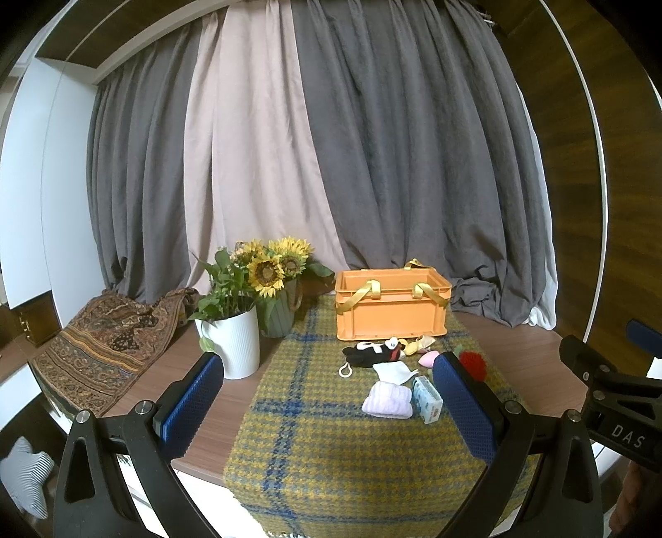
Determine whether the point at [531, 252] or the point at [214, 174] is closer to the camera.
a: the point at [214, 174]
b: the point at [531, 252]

b

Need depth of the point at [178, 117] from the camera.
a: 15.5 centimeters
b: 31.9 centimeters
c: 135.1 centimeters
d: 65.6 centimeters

d

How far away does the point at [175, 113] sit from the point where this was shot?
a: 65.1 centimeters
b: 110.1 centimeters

a

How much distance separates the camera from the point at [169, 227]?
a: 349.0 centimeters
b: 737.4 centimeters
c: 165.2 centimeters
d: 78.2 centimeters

d

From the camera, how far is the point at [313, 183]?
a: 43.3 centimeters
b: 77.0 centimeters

b

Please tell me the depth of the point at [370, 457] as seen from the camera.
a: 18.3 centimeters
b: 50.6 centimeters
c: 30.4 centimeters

c

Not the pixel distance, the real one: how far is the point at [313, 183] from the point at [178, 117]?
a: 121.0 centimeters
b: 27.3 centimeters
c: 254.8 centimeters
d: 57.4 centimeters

d

